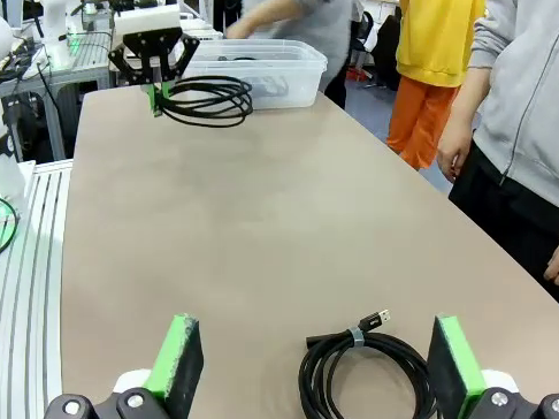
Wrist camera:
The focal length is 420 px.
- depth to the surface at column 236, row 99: 855 mm.
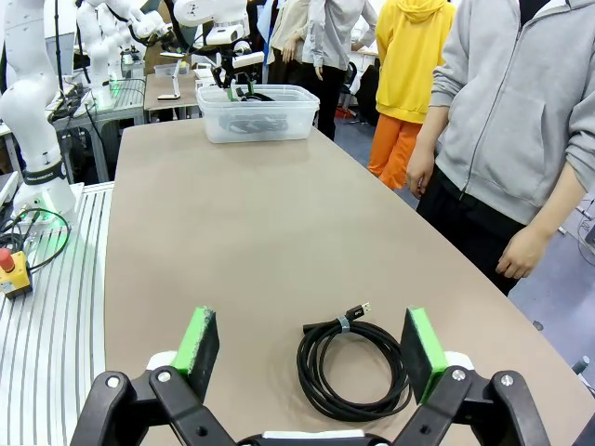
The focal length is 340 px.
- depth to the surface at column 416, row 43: 1466 mm.
